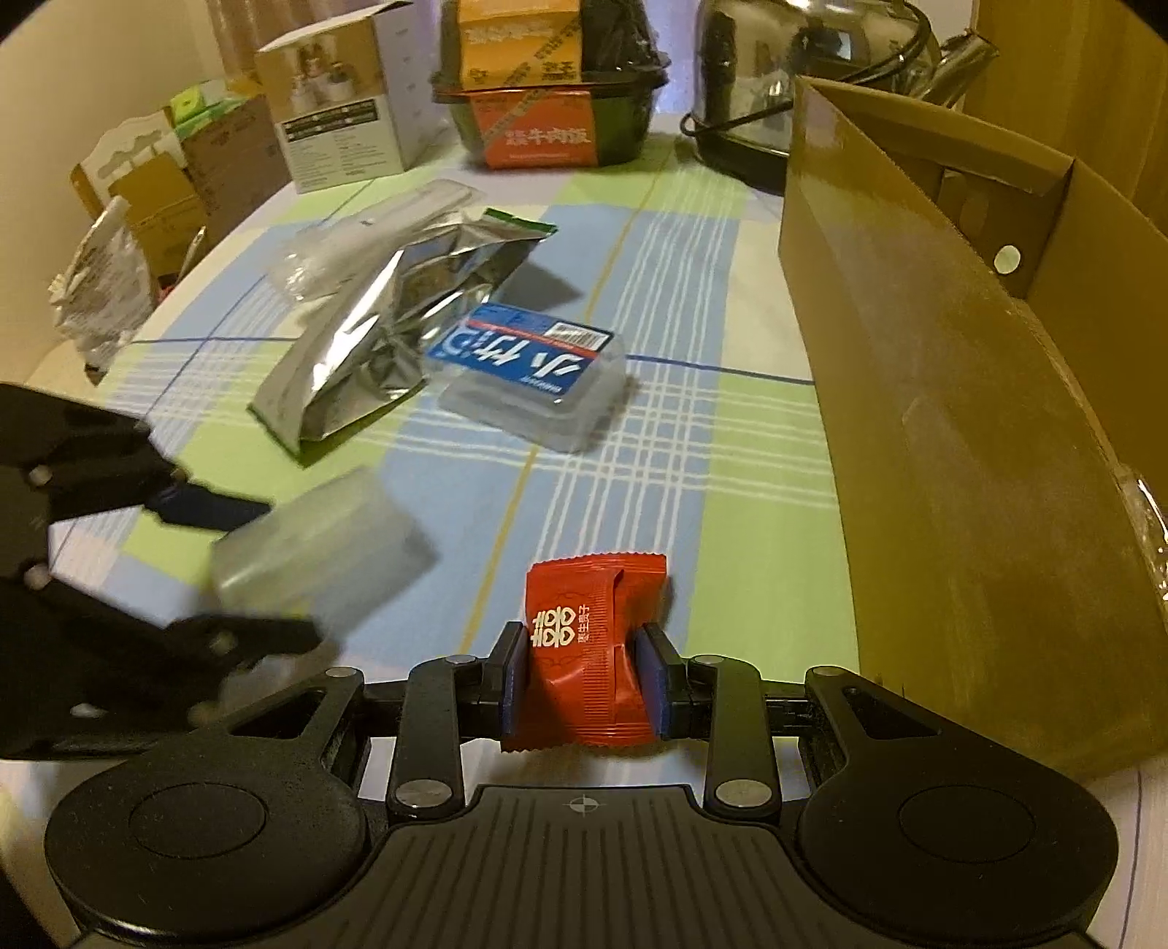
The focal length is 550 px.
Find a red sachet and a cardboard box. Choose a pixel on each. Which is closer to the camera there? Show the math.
Red sachet: at (588, 643), depth ≈ 13.4 cm
Cardboard box: at (950, 453), depth ≈ 11.1 cm
Comparison: 11.1 < 13.4
Answer: cardboard box
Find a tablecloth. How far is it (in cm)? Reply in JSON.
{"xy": [679, 453], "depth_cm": 22.8}
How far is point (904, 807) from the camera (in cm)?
4.9
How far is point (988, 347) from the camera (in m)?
0.090
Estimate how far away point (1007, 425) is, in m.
0.085
